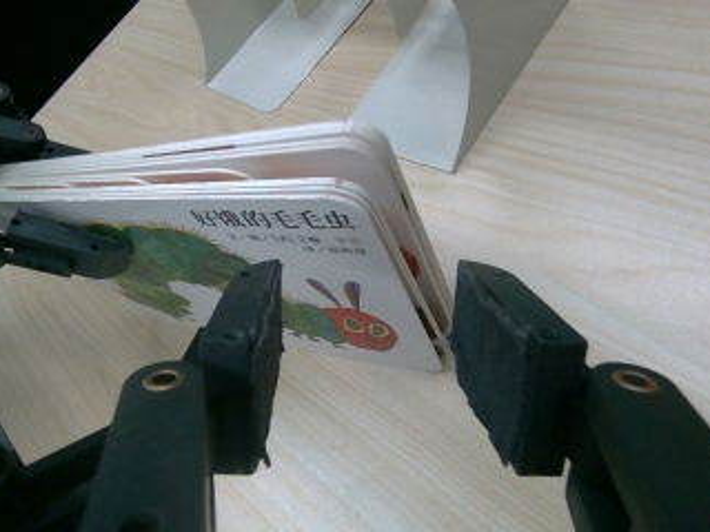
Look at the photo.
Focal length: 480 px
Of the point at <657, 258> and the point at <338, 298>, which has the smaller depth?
The point at <338, 298> is nearer.
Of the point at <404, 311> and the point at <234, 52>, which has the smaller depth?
The point at <404, 311> is nearer.
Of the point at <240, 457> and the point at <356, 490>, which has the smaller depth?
The point at <240, 457> is nearer.
